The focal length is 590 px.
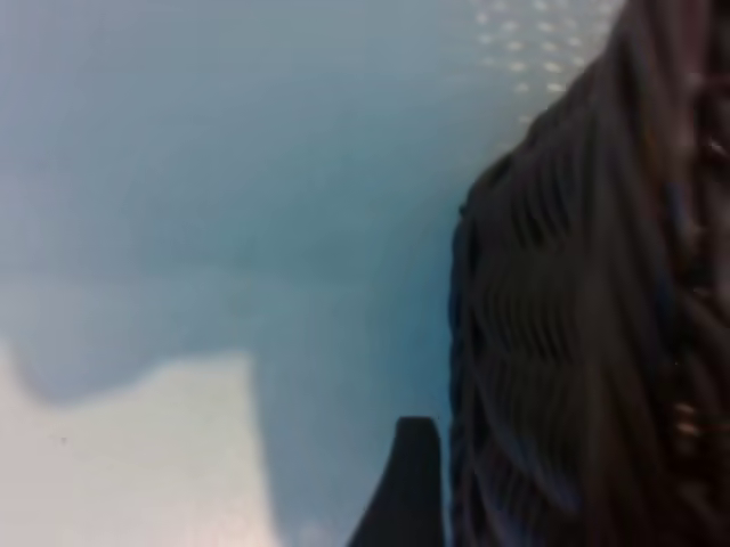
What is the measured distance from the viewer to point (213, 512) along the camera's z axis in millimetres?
64

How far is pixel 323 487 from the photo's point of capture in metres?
0.07

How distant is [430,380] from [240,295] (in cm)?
2.5

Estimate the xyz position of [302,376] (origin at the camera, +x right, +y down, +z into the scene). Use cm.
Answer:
(-0.8, 1.3, 6.6)

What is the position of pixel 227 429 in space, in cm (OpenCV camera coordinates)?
(-1.6, 1.8, 6.4)

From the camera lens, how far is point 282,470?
0.217ft

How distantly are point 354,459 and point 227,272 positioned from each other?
0.03 metres

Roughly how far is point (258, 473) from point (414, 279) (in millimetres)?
28

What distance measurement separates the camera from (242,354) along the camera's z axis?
6.4 centimetres

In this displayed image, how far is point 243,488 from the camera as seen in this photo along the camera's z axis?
0.213ft

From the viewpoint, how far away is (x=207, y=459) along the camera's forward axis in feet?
0.21

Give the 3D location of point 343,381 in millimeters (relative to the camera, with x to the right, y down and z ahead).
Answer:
(-3, 14, 68)

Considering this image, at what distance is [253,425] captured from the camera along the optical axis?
0.07 meters

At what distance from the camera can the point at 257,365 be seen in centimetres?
6.4

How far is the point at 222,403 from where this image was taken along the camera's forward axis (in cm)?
6.3
